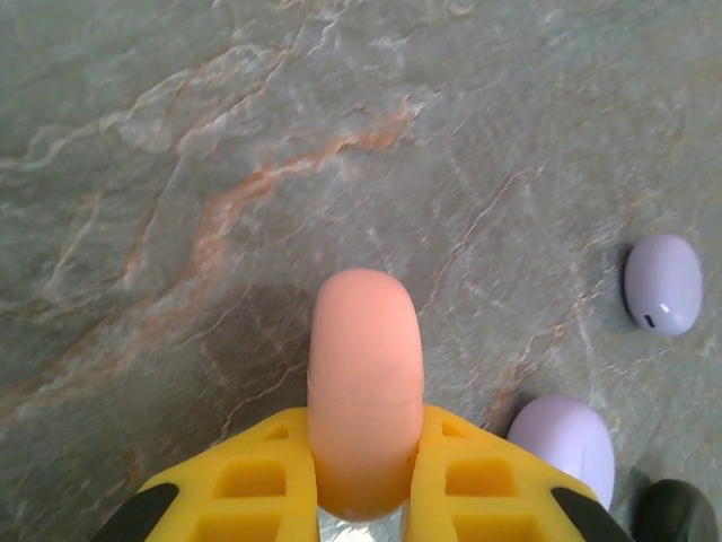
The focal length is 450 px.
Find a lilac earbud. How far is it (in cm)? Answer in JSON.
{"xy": [662, 271], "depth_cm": 20.0}
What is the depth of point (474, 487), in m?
0.070
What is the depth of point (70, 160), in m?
0.087
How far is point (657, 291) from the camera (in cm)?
19.9
